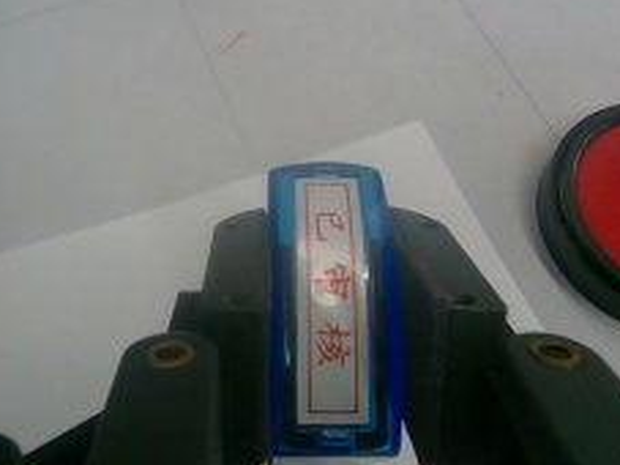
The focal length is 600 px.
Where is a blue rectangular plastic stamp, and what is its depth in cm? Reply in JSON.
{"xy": [334, 340], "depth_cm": 8.8}
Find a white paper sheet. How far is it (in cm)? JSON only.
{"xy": [58, 302], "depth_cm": 16.8}
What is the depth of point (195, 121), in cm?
19.3
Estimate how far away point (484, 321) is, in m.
0.075
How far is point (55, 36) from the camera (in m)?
0.210
